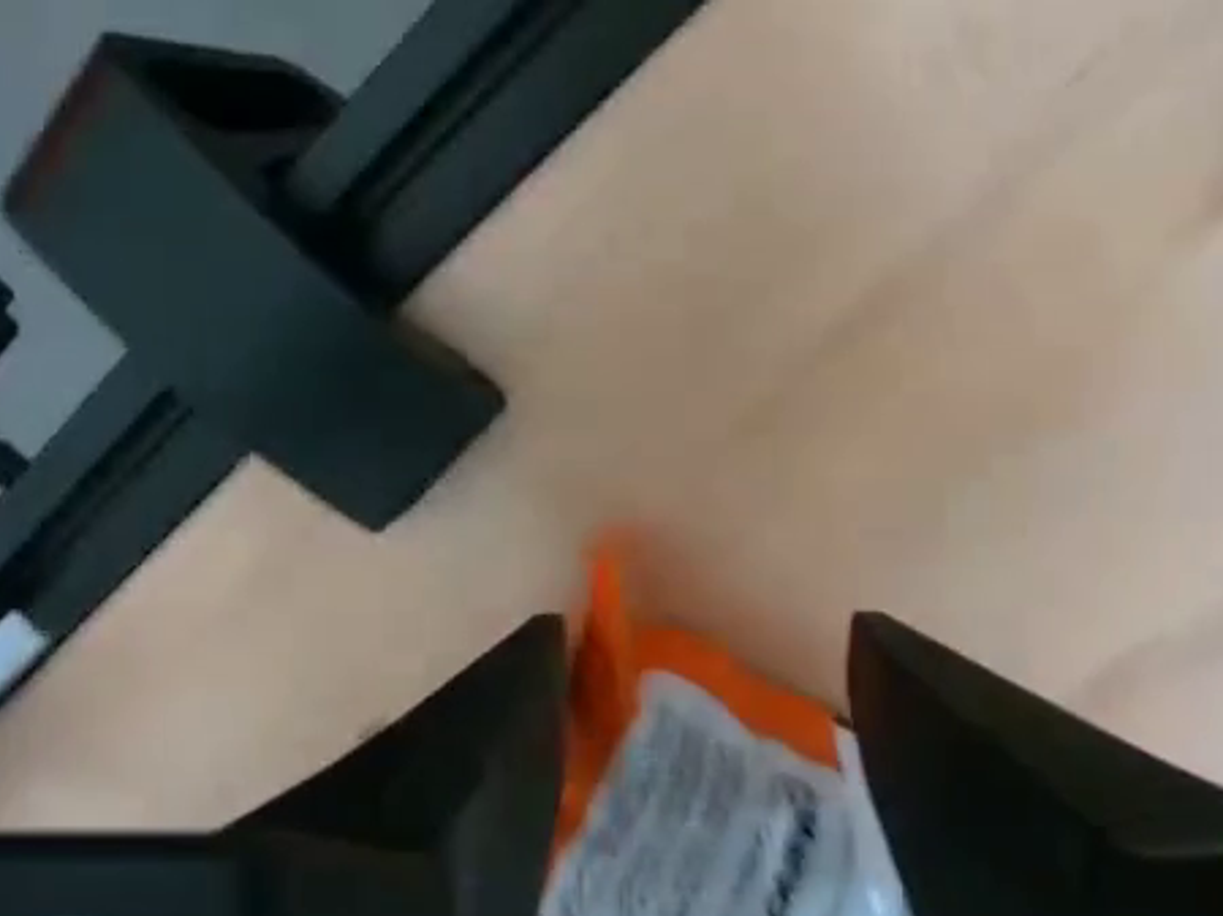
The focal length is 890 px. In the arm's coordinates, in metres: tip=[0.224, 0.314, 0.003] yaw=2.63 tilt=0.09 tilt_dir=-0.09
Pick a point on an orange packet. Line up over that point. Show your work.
Orange packet: pixel (707, 789)
Going straight down, the gripper lands at: (719, 589)
Gap right in the picture ≈ 0.000 m
Gap up in the picture ≈ -0.014 m
Picture right, in the arm's axes = (cos(yaw), sin(yaw)) = (cos(2.63), sin(2.63)) = (-0.872, 0.490)
Picture up, in the arm's axes = (-sin(yaw), cos(yaw)) = (-0.490, -0.872)
Move = gap right × picture right + gap up × picture up = 0.000 × (-0.872, 0.490) + (-0.014) × (-0.490, -0.872) = (0.007, 0.012) m
Goal = tip + move = (0.224, 0.314) + (0.007, 0.012) = (0.231, 0.326) m
Distance to move = √(0.007² + 0.012²) = 0.014 m
Lined up to begin with (within 0.02 m)? 0.014 < 0.02, so yes
